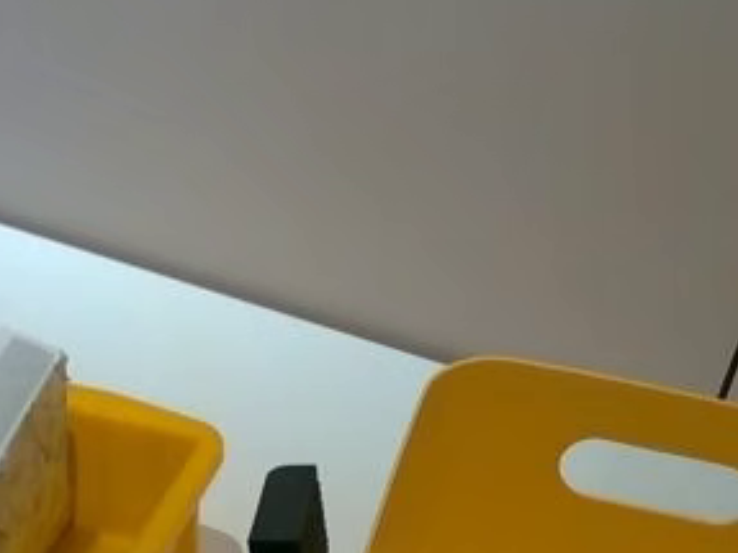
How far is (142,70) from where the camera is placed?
0.536 m

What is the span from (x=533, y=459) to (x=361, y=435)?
135mm

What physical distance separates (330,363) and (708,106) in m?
0.242

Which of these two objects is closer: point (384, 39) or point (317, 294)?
point (384, 39)

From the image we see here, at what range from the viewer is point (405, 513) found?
0.381 m

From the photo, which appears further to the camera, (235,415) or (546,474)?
(235,415)

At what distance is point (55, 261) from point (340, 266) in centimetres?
16.6

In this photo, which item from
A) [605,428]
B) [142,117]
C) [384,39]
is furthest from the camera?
[142,117]

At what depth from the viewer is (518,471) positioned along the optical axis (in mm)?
405

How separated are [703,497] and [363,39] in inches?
11.09

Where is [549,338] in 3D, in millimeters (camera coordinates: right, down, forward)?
(97, 33, 537)

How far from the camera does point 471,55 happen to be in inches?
18.29

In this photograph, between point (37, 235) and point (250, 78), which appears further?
point (37, 235)

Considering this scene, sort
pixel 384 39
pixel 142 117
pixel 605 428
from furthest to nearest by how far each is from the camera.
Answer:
pixel 142 117 > pixel 384 39 > pixel 605 428

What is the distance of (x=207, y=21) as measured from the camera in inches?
19.91

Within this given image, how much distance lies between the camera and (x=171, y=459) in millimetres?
414

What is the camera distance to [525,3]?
1.449 ft

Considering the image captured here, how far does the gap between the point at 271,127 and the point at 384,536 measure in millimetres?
250

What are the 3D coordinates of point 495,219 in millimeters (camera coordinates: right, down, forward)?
(64, -28, 508)

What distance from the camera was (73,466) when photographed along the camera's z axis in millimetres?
425

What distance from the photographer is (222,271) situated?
592 mm

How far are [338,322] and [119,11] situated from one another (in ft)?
0.647

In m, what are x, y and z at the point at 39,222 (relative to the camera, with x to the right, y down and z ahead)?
(-0.190, -0.030, 0.620)
